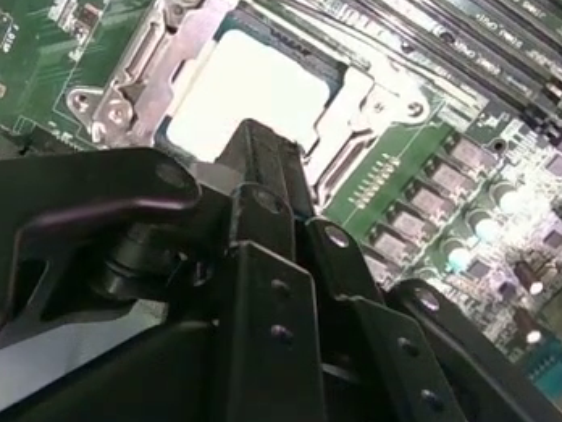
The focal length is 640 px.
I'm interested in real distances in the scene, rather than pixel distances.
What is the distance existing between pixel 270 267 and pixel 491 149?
0.151 meters

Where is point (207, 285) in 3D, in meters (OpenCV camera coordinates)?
(-0.012, 0.012, 0.102)

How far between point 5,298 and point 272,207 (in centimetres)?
6.2

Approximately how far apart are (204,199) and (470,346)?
53mm

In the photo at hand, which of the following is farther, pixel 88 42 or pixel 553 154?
pixel 553 154

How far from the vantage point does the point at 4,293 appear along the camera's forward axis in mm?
70

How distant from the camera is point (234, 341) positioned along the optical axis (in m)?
0.079

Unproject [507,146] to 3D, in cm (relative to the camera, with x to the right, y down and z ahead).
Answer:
(7.6, -2.2, 22.4)

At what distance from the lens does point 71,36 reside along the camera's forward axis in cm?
19.9

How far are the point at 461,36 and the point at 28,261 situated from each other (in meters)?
0.159

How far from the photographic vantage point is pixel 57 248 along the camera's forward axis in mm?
90

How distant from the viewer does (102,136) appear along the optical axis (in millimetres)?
211

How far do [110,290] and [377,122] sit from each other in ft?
0.427

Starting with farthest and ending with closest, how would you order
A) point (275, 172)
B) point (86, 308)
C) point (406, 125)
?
point (406, 125) > point (275, 172) > point (86, 308)

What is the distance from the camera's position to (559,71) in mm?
208

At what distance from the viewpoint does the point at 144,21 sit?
0.633 feet

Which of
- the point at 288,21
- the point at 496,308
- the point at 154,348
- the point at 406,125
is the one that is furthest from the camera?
the point at 496,308

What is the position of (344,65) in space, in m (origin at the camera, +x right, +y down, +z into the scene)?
(0.020, -0.046, 0.203)

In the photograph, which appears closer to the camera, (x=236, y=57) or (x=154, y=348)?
(x=154, y=348)

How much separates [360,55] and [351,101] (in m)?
0.014

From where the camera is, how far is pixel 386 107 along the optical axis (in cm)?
21.0

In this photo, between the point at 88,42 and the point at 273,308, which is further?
the point at 88,42

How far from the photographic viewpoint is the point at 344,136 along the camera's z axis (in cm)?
21.3
